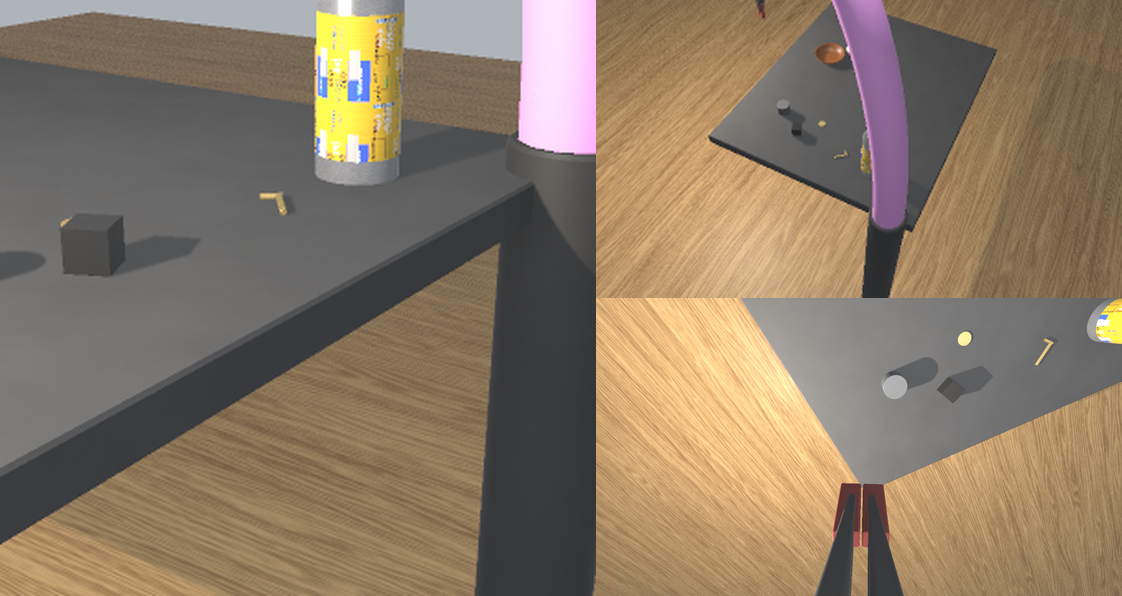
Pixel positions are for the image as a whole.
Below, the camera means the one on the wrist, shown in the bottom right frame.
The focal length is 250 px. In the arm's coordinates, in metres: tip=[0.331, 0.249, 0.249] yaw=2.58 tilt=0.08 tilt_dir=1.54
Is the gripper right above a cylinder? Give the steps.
Cylinder: pixel (894, 385)
Going straight down, the gripper lands at: (857, 378)
Error right in the picture ~ 0.052 m
Error up in the picture ~ -0.002 m
Picture right, in the arm's axes = (cos(yaw), sin(yaw)) = (cos(2.58), sin(2.58)) = (-0.846, 0.533)
Picture up, in the arm's axes = (-sin(yaw), cos(yaw)) = (-0.533, -0.846)
Move = error right * picture right + error up * picture up = 0.052 * (-0.846, 0.533) + (-0.002) * (-0.533, -0.846) = (-0.043, 0.029) m
Target = tip + move = (0.331, 0.249) + (-0.043, 0.029) = (0.288, 0.278) m
Length of the move = sqrt((-0.043)**2 + 0.029**2) = 0.052 m
Lined up (within 0.02 m)? 0.052 >= 0.02, so no
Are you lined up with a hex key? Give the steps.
Hex key: pixel (1045, 351)
Going straight down, the gripper lands at: (857, 378)
Error right in the picture ~ 0.271 m
Error up in the picture ~ 0.044 m
Picture right, in the arm's axes = (cos(yaw), sin(yaw)) = (cos(2.58), sin(2.58)) = (-0.846, 0.533)
Picture up, in the arm's axes = (-sin(yaw), cos(yaw)) = (-0.533, -0.846)
Move = error right * picture right + error up * picture up = 0.271 * (-0.846, 0.533) + 0.044 * (-0.533, -0.846) = (-0.253, 0.107) m
Target = tip + move = (0.331, 0.249) + (-0.253, 0.107) = (0.078, 0.356) m
Length of the move = sqrt((-0.253)**2 + 0.107**2) = 0.275 m
Lined up (within 0.02 m)? 0.275 >= 0.02, so no
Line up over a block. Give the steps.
Block: pixel (951, 389)
Going straight down, the gripper lands at: (857, 378)
Error right in the picture ~ 0.137 m
Error up in the picture ~ -0.009 m
Picture right, in the arm's axes = (cos(yaw), sin(yaw)) = (cos(2.58), sin(2.58)) = (-0.846, 0.533)
Picture up, in the arm's axes = (-sin(yaw), cos(yaw)) = (-0.533, -0.846)
Move = error right * picture right + error up * picture up = 0.137 * (-0.846, 0.533) + (-0.009) * (-0.533, -0.846) = (-0.111, 0.081) m
Target = tip + move = (0.331, 0.249) + (-0.111, 0.081) = (0.220, 0.330) m
Length of the move = sqrt((-0.111)**2 + 0.081**2) = 0.137 m
Lined up to begin with (within 0.02 m)? 0.137 >= 0.02, so no
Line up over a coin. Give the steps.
Coin: pixel (964, 338)
Going straight down, the gripper lands at: (857, 378)
Error right in the picture ~ 0.151 m
Error up in the picture ~ 0.058 m
Picture right, in the arm's axes = (cos(yaw), sin(yaw)) = (cos(2.58), sin(2.58)) = (-0.846, 0.533)
Picture up, in the arm's axes = (-sin(yaw), cos(yaw)) = (-0.533, -0.846)
Move = error right * picture right + error up * picture up = 0.151 * (-0.846, 0.533) + 0.058 * (-0.533, -0.846) = (-0.159, 0.031) m
Target = tip + move = (0.331, 0.249) + (-0.159, 0.031) = (0.172, 0.280) m
Length of the move = sqrt((-0.159)**2 + 0.031**2) = 0.162 m
Lined up to begin with (within 0.02 m)? 0.162 >= 0.02, so no
